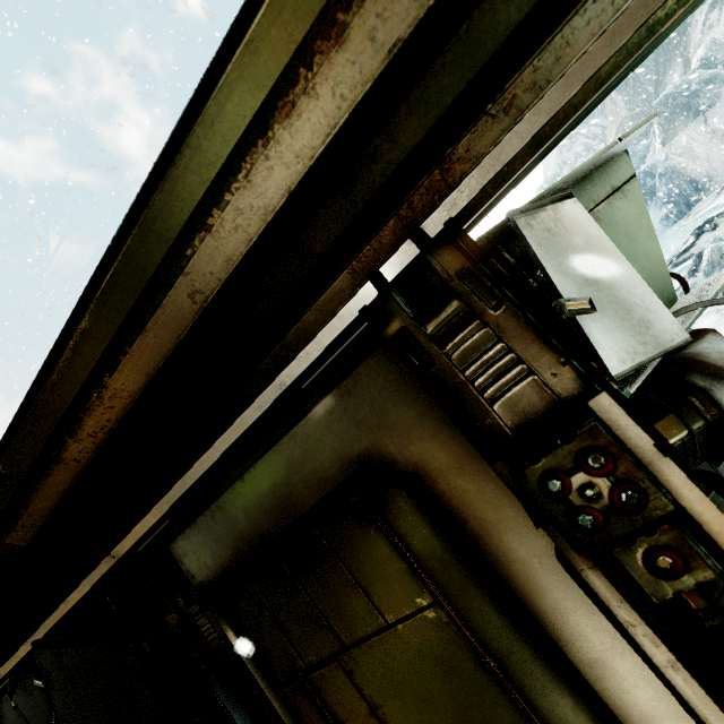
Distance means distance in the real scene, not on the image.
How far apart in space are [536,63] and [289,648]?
196 cm

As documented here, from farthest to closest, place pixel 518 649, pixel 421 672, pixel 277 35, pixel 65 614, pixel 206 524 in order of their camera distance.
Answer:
pixel 65 614
pixel 206 524
pixel 421 672
pixel 518 649
pixel 277 35

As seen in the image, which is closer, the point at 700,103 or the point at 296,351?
the point at 296,351

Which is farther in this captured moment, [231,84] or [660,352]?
[660,352]

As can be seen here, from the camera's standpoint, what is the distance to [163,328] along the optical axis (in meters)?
0.97

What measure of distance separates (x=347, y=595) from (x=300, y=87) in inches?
57.8

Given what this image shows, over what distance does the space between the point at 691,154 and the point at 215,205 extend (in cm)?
4897

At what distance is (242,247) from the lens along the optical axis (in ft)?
2.86

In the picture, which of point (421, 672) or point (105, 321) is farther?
point (421, 672)

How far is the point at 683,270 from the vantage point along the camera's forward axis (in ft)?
54.8

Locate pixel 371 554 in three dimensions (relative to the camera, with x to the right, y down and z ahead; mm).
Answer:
(32, 646, 1213)

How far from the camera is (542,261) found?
1.16m

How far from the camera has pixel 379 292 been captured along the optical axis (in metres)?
0.96

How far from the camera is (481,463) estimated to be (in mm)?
1008

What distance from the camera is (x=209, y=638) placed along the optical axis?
159 centimetres

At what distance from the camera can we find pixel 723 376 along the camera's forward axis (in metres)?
1.15

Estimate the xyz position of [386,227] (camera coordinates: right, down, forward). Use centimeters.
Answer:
(6, -34, 91)

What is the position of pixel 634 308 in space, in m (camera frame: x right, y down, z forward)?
(0.87, -0.17, 1.15)

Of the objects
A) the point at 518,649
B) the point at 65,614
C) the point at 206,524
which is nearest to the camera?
the point at 518,649

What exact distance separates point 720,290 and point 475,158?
42.5 inches

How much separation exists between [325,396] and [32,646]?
2452 mm

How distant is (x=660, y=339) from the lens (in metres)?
1.13

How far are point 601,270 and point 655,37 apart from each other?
23.2 inches
